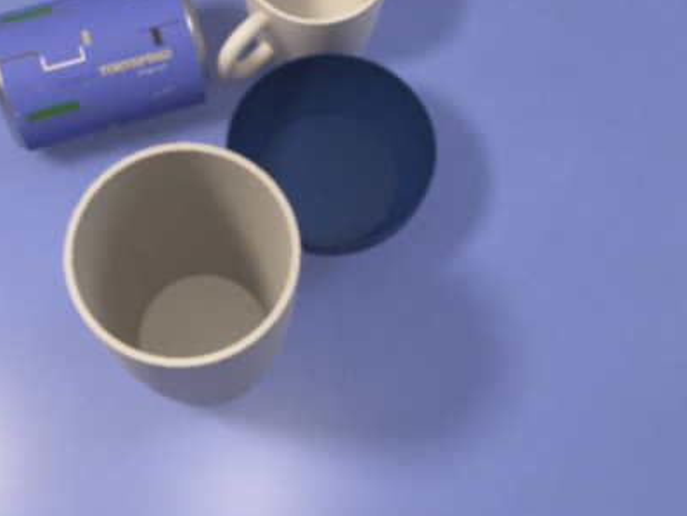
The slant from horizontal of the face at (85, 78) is 41 deg.
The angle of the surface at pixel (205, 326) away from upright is 90 deg.
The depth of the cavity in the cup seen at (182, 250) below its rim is 140 mm.
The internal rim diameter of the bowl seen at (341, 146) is 108 mm.
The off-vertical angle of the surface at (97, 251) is 2 deg.
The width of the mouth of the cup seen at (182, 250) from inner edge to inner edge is 89 mm.
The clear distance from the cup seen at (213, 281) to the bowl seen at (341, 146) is 15 mm.
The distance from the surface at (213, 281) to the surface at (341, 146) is 106 mm.
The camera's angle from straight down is 19 deg.
